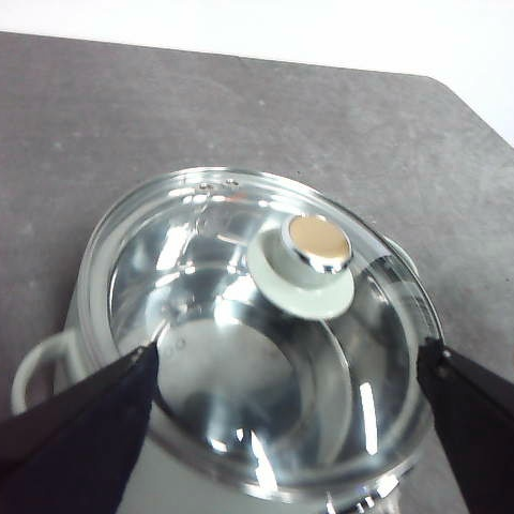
* **the green knob near (310,269) left/right from fingers:** 0.011m to the right.
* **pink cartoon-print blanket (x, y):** No pink cartoon-print blanket in this image.
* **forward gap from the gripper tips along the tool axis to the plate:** Plate not visible.
